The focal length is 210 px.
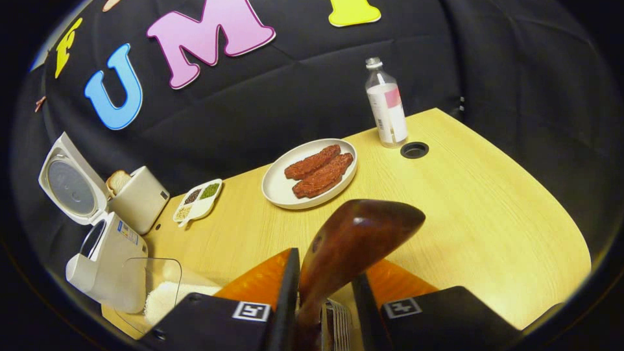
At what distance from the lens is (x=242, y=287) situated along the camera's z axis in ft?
0.296

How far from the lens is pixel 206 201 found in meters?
0.481

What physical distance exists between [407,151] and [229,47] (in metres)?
0.543

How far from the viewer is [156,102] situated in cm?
48.9

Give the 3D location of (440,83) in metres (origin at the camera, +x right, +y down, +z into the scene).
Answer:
(0.450, -0.356, 0.551)

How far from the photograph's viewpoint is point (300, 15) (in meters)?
0.398

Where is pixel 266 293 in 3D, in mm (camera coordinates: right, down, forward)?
(-23, 67, 86)

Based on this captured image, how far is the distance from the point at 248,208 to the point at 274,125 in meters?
0.307

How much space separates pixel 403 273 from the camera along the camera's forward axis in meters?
0.100

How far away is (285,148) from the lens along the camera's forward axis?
64.7 centimetres

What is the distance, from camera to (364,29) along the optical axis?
0.435 metres

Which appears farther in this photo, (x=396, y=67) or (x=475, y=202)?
(x=396, y=67)

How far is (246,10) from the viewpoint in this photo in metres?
0.367

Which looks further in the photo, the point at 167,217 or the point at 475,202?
the point at 167,217

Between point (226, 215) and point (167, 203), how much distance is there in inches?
14.70

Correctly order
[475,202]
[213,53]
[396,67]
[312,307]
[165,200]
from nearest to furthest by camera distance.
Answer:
[312,307], [475,202], [213,53], [396,67], [165,200]

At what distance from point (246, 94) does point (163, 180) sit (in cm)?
51.5
